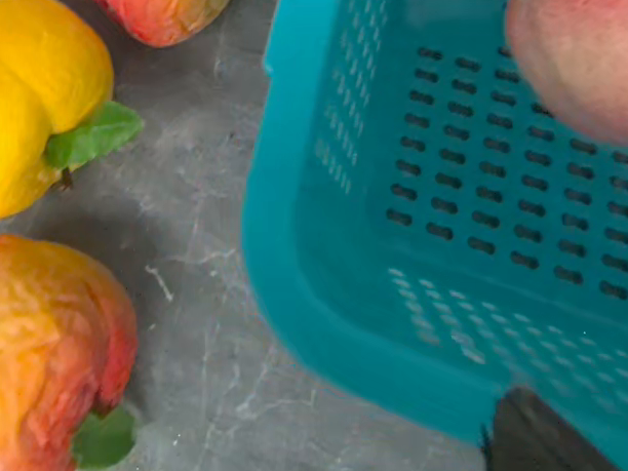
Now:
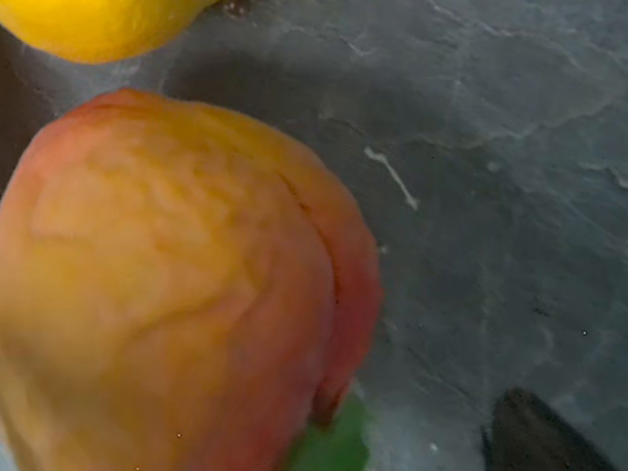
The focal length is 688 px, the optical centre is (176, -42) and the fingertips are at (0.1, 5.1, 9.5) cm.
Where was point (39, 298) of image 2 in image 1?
out of view
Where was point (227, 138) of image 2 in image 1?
[56, 260]
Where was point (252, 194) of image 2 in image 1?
[64, 289]
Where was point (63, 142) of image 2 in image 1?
out of view
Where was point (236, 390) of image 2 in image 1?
[50, 388]
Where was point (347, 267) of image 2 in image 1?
[114, 328]
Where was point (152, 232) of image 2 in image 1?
[12, 309]
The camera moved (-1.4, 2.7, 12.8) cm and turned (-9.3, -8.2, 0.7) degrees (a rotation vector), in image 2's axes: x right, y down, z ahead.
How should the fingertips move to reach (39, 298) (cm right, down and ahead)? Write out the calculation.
In image 1: out of view, so can't triangulate
Depth: about 10.4 cm
Right of the camera: about -2.1 cm
Down from the camera: about 4.8 cm
Offset = (right, down, depth) - fingertips = (-2.1, 4.8, 10.4) - (0.1, 5.1, 9.5) = (-2.2, -0.3, 0.9) cm
Between the fingers? maybe
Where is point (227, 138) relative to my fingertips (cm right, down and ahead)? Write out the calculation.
In image 1: (56, 260)
Lens distortion: small
Corrected for the turn = (56, 260) rotated by (9.3, 8.2, -0.7) degrees = (162, 132)
Disparity in x = 162 - 227 = -65 px
Pixels from centre = 162 - 176 = -14 px
Depth = (focal length * move right - pixels from centre * move ahead) / disparity = (688 * (-1.4) - (-14) * 12.8) / (-65) = (-963.2 - (-179.2)) / (-65) = -784 / (-65) = 12.1 cm
Right of the camera: about 0.9 cm
Down from the camera: about 2.9 cm
Offset = (right, down, depth) - fingertips = (0.9, 2.9, 12.1) - (0.1, 5.1, 9.5) = (0.8, -2.2, 2.6) cm
Between the fingers? no
